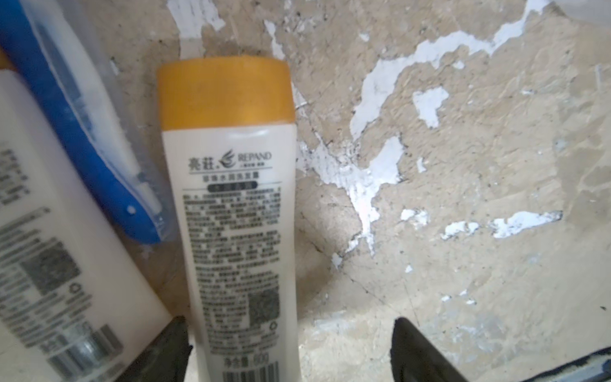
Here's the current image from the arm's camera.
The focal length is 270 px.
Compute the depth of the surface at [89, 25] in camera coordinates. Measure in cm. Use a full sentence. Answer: From the lens, the surface at [89, 25] is about 8.4 cm away.
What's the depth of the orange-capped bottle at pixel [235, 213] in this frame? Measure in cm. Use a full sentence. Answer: In camera coordinates, the orange-capped bottle at pixel [235, 213] has a depth of 8.2 cm.
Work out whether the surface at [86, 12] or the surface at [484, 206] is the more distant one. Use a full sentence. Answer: Of the two, the surface at [86, 12] and the surface at [484, 206], the farther is the surface at [484, 206].
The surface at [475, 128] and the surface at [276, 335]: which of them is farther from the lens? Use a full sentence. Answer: Looking at the surface at [475, 128] and the surface at [276, 335], the one further back is the surface at [475, 128].
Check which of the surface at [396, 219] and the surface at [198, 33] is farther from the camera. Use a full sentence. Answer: Of the surface at [396, 219] and the surface at [198, 33], the more distant from the viewpoint is the surface at [396, 219].
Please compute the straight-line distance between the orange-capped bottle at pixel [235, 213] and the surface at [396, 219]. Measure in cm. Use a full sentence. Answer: The Euclidean distance from the orange-capped bottle at pixel [235, 213] to the surface at [396, 219] measures 7.5 cm.
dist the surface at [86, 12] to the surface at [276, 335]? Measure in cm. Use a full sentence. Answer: The straight-line distance between the surface at [86, 12] and the surface at [276, 335] is 11.7 cm.
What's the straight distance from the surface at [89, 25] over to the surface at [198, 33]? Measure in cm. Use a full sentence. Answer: Between the surface at [89, 25] and the surface at [198, 33], the distance is 3.4 cm.
